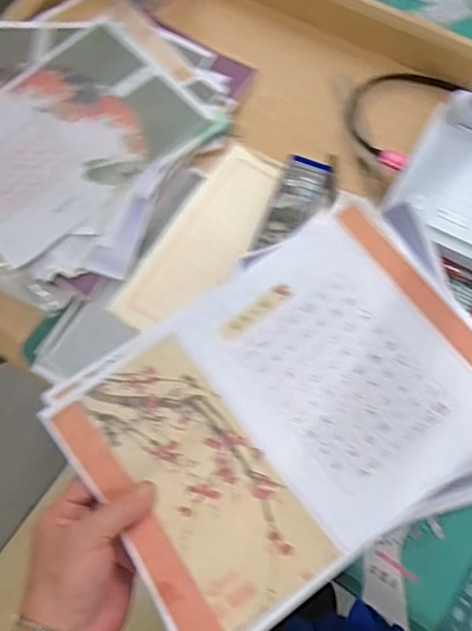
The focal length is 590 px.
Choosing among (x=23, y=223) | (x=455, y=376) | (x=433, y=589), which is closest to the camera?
(x=455, y=376)

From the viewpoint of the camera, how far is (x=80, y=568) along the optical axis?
37.3 centimetres

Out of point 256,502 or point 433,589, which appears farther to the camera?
point 433,589

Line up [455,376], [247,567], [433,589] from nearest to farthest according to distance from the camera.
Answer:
[247,567] < [455,376] < [433,589]

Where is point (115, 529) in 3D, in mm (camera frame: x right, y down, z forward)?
(-80, 142, 397)

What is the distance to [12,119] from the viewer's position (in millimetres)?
700

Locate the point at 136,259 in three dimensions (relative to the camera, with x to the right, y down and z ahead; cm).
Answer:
(-11.3, -6.4, 67.5)

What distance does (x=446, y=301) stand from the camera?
0.451m

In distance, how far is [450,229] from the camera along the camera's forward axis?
620mm

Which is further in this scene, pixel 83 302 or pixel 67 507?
pixel 83 302

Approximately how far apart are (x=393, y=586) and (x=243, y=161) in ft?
1.597

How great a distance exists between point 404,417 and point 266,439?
0.101 meters

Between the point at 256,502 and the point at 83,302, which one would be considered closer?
the point at 256,502

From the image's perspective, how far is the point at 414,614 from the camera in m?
0.548

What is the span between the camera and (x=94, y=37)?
2.424ft

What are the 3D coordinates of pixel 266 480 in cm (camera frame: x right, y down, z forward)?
(2.1, 11.5, 41.5)

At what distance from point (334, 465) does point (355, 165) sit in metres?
0.417

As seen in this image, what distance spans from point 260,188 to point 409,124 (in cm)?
19.3

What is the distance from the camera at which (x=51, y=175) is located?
2.240 ft

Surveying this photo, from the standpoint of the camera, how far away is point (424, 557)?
559 mm

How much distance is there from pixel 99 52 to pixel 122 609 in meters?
0.642

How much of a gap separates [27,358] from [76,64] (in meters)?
0.373

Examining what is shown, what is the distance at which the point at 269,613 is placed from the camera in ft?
1.174
